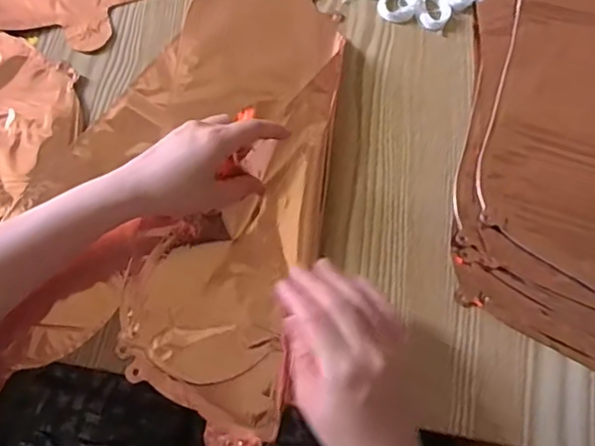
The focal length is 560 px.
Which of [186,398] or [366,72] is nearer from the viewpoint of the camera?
[186,398]

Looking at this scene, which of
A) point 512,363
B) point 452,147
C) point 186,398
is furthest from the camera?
point 452,147

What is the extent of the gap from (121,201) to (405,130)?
0.252 m

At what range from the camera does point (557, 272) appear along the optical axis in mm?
466

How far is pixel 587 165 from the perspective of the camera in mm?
492

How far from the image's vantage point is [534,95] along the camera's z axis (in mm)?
511

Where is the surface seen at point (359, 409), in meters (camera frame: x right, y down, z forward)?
(0.035, 0.112, 0.352)

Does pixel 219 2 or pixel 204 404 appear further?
pixel 219 2

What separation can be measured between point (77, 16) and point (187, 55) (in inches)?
4.48

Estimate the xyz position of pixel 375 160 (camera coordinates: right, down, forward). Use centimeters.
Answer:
(6.4, -5.3, 48.4)

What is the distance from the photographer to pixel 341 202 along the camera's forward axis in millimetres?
468

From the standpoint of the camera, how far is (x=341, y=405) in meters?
0.353

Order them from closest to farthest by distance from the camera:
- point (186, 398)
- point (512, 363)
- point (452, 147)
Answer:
1. point (186, 398)
2. point (512, 363)
3. point (452, 147)

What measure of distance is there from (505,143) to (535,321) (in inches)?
5.73

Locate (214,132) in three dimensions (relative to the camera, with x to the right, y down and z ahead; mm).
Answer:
(-60, -64, 391)

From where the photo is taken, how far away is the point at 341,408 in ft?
1.160

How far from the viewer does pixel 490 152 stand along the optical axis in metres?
0.492

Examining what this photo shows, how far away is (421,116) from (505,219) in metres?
0.109

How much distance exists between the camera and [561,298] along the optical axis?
1.514 feet

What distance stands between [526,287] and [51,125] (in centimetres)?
40.6

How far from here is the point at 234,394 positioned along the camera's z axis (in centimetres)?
41.2

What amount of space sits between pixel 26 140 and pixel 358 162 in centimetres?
28.2

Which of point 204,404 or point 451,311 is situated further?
point 451,311
